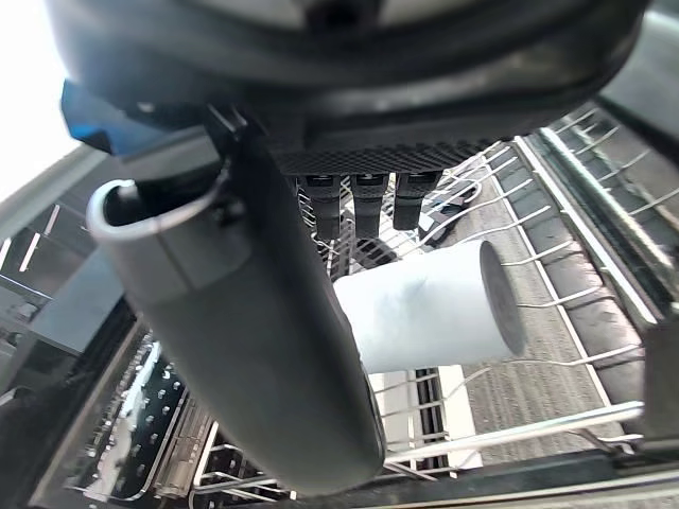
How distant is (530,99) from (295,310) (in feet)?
0.177

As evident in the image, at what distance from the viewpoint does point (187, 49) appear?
1.72 inches

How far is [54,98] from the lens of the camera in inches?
11.26

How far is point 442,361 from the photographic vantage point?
0.590 ft

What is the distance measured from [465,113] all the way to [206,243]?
1.87 inches

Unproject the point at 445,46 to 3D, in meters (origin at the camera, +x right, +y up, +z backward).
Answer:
(0.014, 0.029, -0.044)

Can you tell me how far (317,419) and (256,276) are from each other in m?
0.037

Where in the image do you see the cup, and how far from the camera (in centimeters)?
(435,308), 17.0 centimeters

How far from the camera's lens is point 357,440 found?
0.256 ft

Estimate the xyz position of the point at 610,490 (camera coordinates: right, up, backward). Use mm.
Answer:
(135, -118, -159)

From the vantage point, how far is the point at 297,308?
2.40 inches

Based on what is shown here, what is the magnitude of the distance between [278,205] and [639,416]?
0.189 meters

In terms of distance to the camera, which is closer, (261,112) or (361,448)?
(261,112)

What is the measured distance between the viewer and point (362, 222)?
157 millimetres

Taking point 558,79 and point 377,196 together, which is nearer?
point 558,79

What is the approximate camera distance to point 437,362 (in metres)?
0.182

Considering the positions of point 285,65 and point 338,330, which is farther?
point 338,330

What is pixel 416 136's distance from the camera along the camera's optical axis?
0.061 metres
